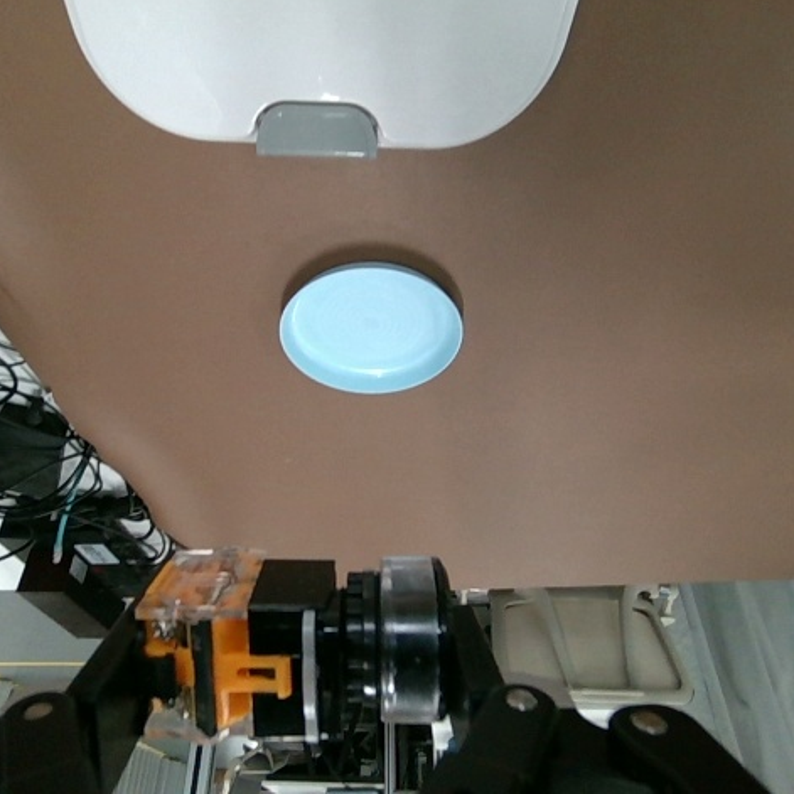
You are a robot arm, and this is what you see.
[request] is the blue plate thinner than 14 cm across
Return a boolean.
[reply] false
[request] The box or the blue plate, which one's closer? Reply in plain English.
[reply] Should be the box.
